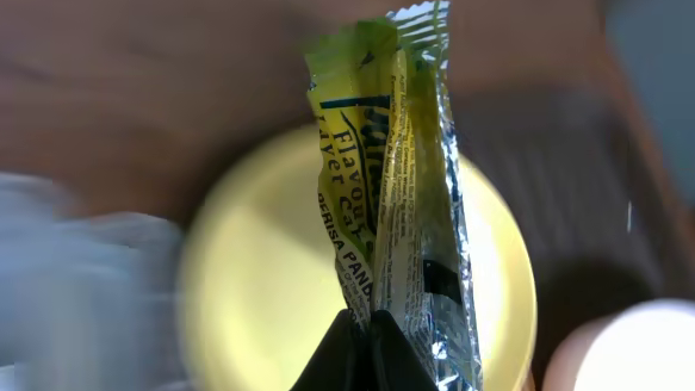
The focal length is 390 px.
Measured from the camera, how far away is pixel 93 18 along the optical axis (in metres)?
0.271

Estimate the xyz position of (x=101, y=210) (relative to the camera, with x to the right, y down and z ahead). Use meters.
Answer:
(-0.146, 0.009, 0.234)

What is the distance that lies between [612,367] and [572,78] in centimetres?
20.9

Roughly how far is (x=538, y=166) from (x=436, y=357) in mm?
221

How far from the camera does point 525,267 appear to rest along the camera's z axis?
8.86 inches

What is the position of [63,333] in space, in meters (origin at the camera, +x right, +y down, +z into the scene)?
(-0.152, 0.074, 0.211)

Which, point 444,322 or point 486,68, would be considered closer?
point 444,322

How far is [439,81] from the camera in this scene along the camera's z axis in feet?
0.306

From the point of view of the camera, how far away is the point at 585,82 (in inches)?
11.67

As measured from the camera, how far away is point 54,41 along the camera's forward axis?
263 millimetres

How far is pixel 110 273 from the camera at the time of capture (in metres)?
0.223

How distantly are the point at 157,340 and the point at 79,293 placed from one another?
0.168ft

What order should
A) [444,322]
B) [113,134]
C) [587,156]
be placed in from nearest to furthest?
[444,322] < [113,134] < [587,156]

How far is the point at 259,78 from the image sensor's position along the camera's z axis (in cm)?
26.9

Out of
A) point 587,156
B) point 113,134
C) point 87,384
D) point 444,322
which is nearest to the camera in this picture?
point 444,322

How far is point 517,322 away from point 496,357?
0.024 meters

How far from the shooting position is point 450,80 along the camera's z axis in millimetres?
284

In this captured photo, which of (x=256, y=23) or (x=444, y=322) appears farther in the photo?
(x=256, y=23)

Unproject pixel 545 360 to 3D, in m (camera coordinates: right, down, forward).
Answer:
(0.121, 0.101, 0.232)

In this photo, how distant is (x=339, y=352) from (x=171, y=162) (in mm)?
212

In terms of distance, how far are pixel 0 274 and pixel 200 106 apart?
0.144m

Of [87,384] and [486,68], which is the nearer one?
[87,384]

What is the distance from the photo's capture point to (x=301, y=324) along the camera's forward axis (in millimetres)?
222
